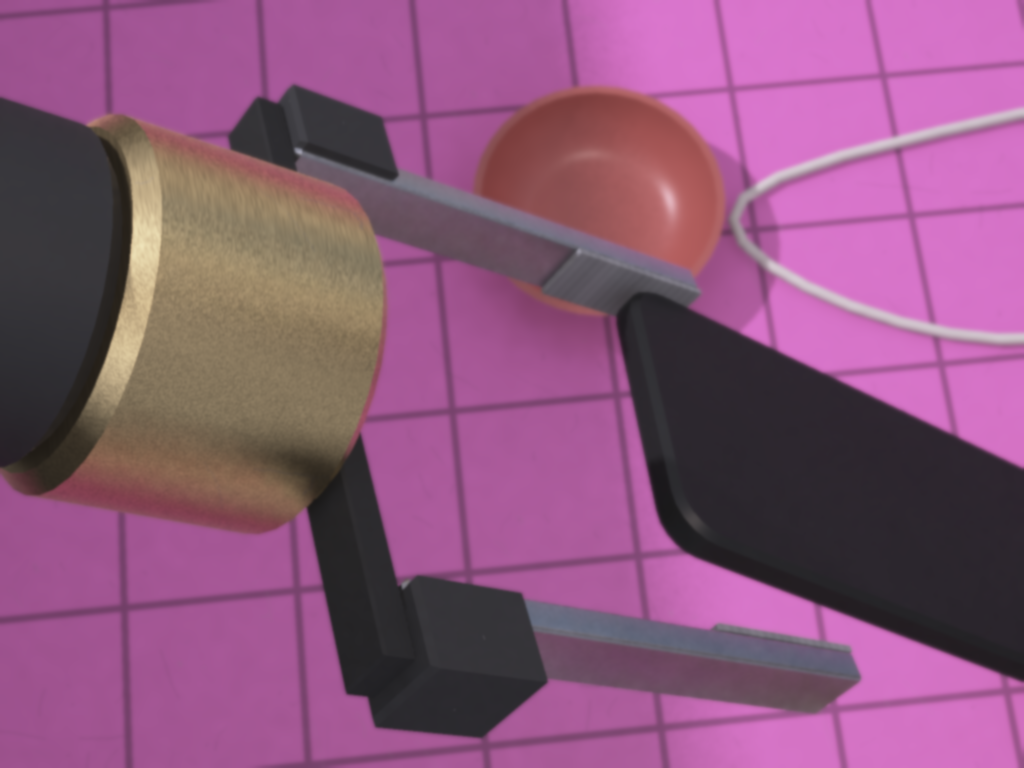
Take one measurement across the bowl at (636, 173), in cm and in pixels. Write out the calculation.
Real size ≈ 8.5 cm
Edges: (503, 123), (724, 206)
Size in pixels = √((724 - 503)² + (206 - 123)²) = 236 px
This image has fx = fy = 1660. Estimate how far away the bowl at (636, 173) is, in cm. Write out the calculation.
Depth = focal length × real size / size in pixels = 1660 × 8.5 / 236 = 59.8 cm
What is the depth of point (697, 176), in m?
0.604
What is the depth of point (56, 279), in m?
0.225
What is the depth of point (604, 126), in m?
0.616
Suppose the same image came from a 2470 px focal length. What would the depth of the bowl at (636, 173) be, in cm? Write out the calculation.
Depth = focal length × real size / size in pixels = 2470 × 8.5 / 236 = 89.0 cm
